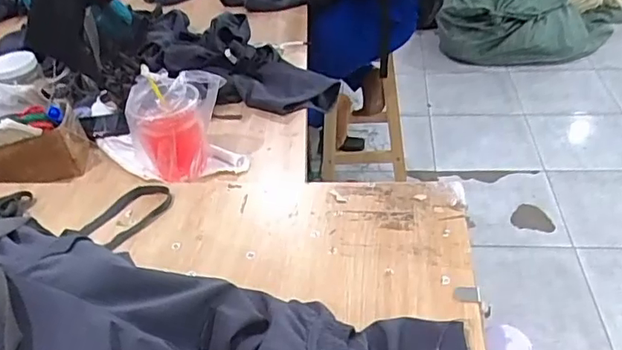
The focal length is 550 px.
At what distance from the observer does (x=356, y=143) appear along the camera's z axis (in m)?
2.07

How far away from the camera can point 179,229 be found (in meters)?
0.75

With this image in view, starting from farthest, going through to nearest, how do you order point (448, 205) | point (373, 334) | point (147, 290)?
point (448, 205) → point (373, 334) → point (147, 290)

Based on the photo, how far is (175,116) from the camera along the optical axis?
2.736 feet

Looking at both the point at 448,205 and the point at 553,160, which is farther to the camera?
the point at 553,160

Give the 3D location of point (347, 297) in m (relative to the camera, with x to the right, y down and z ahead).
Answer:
(0.042, 0.142, 0.636)

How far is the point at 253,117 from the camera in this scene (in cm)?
104.4

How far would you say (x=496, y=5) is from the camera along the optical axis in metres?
2.21

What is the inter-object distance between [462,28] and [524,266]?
3.852 feet

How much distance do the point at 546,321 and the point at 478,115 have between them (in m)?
0.94

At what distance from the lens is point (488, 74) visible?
2354 mm

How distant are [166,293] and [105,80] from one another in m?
0.76

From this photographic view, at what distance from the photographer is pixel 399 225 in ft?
2.37

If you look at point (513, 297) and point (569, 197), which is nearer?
point (513, 297)

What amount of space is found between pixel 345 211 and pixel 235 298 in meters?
0.25

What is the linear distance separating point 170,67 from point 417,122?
1.33 meters

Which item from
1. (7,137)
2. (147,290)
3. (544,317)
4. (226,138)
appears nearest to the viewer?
(147,290)

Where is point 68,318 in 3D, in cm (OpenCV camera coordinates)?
(-18.5, 10.9, 42.0)

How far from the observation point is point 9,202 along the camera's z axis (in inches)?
31.90

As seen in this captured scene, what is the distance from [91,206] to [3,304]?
40.5 centimetres

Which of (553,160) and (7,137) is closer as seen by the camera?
(7,137)

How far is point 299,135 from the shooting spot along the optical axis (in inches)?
38.46

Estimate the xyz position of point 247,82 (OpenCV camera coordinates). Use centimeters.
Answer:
(-12.9, -18.8, 111.1)
